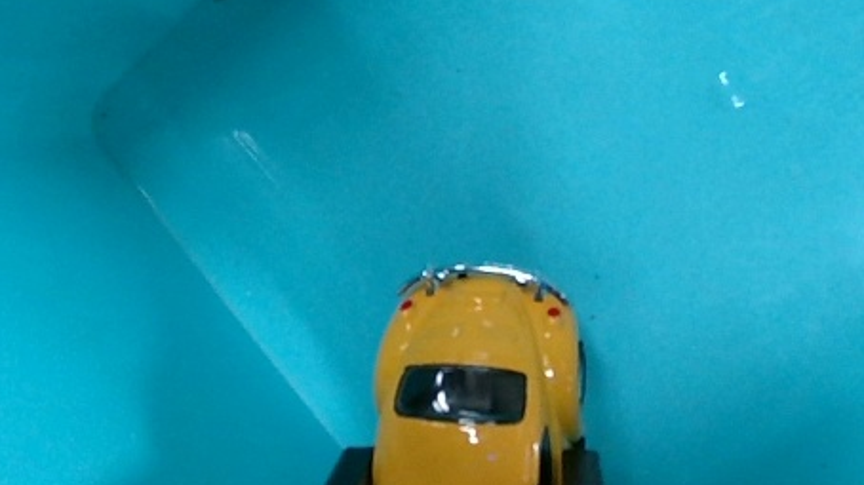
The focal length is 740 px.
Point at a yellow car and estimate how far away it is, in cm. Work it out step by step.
Location: (482, 360)
Edges: (374, 470), (561, 476)
Apparent size = sqrt((561 - 374)^2 + (476 - 470)^2) = 187 px
True size ≈ 3.6 cm
Distance from the camera = focal length * true size / apparent size = 740 * 3.6 / 187 = 14.2 cm
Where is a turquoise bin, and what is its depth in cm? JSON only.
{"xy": [748, 52], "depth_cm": 18.2}
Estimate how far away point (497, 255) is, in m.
0.200
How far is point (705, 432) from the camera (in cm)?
19.9
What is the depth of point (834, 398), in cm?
19.1
